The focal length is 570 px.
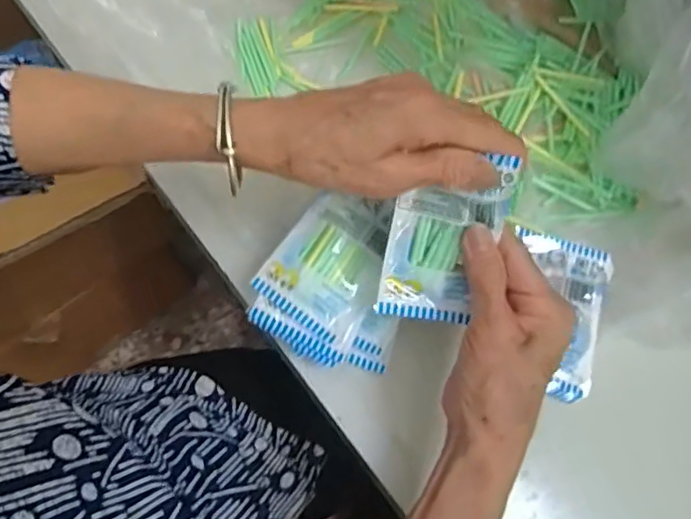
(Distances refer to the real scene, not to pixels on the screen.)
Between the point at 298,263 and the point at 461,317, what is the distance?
0.350 feet

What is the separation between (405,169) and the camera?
282 mm

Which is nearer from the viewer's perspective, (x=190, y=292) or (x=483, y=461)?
(x=483, y=461)

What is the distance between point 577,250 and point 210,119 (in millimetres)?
279

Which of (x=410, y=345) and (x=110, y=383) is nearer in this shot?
(x=410, y=345)

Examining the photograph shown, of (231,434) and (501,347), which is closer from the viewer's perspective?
(501,347)

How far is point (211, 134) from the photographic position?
0.915 ft

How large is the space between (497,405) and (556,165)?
0.22 m

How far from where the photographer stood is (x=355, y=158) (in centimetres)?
26.9

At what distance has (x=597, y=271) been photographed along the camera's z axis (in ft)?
1.34

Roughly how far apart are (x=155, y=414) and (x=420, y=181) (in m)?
0.26

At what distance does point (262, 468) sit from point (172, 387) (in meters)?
0.09

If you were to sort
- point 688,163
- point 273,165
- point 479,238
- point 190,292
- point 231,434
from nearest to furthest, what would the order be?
point 273,165 < point 479,238 < point 688,163 < point 231,434 < point 190,292

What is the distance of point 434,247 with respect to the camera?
0.33m

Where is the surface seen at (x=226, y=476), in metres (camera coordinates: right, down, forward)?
(-0.083, 0.151, 0.402)

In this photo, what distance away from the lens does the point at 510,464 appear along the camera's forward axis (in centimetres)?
29.0

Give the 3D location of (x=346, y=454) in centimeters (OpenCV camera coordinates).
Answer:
(0.1, 18.8, 55.9)

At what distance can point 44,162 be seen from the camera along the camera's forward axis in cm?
29.8

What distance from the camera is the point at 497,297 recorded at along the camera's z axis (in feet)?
0.98

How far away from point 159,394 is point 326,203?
201 millimetres

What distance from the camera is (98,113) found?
28.1cm

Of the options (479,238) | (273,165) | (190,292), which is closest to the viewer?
(273,165)

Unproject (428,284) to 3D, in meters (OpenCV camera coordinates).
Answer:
(0.048, 0.015, 0.334)
